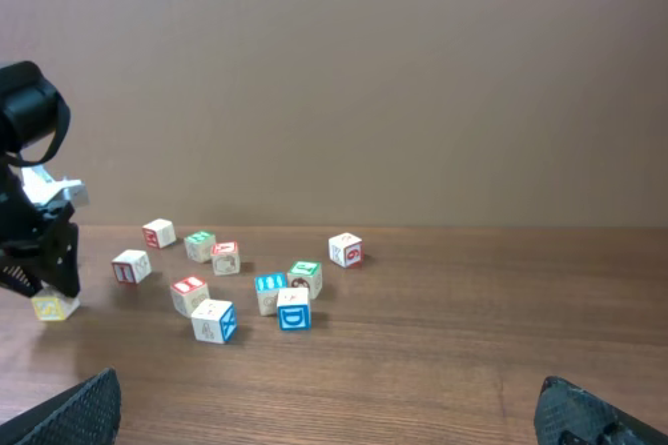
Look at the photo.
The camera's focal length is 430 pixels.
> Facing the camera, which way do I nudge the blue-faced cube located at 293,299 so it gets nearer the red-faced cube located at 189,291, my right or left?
Right.
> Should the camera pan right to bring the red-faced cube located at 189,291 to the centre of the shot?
No.
